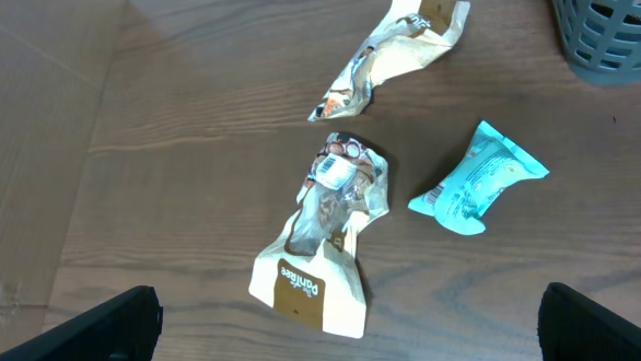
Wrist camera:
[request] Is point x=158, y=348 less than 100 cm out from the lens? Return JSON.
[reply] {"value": true}
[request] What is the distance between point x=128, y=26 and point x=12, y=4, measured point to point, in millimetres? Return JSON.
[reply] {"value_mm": 185}
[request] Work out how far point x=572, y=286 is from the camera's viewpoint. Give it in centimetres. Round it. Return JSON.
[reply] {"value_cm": 33}
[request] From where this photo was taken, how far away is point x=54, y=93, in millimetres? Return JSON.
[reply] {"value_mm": 599}
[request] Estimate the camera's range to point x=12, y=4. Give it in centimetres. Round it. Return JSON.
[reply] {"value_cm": 55}
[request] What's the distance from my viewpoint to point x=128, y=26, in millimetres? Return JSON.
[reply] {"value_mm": 711}
